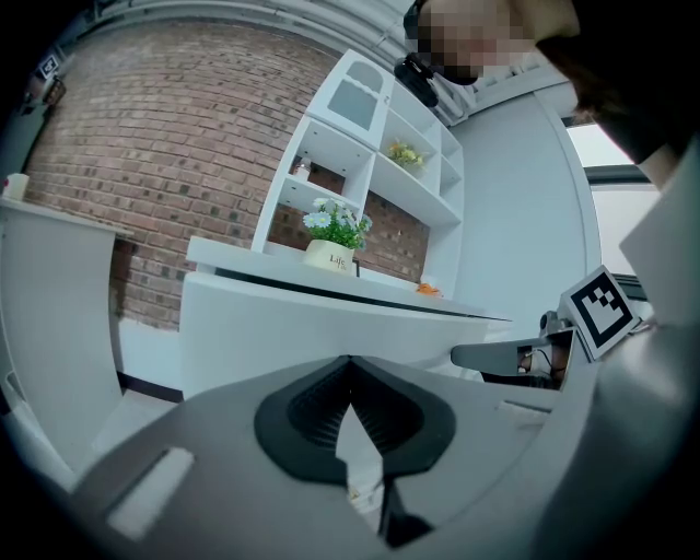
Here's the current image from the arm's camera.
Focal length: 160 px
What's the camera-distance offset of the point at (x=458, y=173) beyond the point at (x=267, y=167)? 8.3 in.
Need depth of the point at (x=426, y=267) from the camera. 41.9 in.
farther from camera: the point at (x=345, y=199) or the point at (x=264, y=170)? The point at (x=264, y=170).
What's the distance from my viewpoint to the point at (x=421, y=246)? 46.7 in.
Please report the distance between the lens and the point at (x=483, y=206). 39.5 in.
